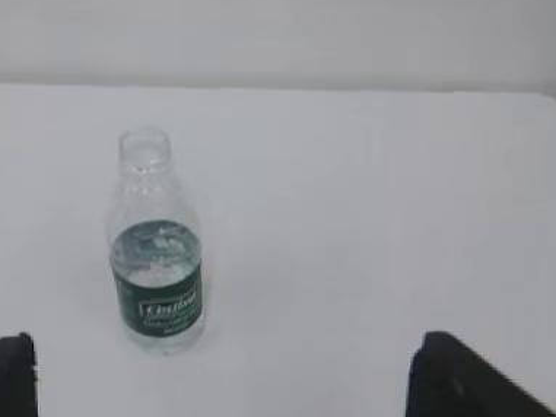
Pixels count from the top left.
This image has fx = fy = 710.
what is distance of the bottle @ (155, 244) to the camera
Looks like 42.2 centimetres.
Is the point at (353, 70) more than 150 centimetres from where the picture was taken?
Nope
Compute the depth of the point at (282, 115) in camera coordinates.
It's about 69.5 centimetres away.
